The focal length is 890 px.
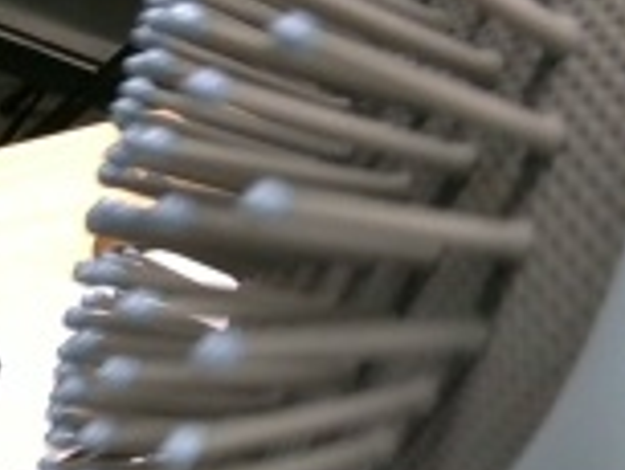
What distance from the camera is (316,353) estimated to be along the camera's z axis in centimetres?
5.2

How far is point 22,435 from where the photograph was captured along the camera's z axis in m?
0.262

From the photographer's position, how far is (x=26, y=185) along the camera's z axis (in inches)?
14.64

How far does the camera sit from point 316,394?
2.08 inches

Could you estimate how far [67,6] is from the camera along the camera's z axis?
0.860 m

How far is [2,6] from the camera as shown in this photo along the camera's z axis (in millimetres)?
832
